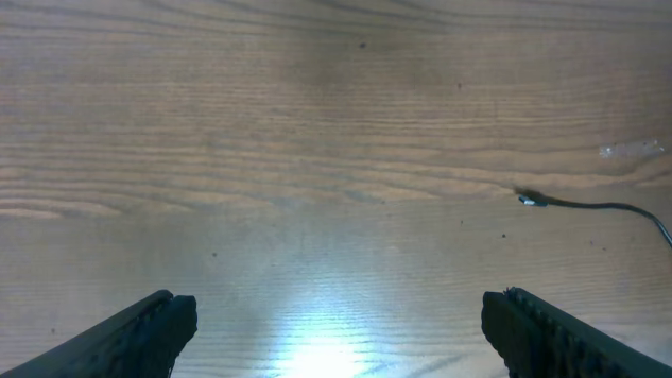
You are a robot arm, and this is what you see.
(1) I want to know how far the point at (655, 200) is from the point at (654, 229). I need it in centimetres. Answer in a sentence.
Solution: My estimate is 3.6 centimeters.
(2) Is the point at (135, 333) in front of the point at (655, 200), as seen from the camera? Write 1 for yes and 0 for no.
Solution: 1
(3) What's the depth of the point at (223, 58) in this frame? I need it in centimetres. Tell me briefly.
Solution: Somewhere near 38.1 centimeters.
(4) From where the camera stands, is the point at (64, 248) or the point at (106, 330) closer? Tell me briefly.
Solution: The point at (106, 330).
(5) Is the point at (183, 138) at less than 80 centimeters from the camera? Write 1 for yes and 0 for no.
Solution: 1
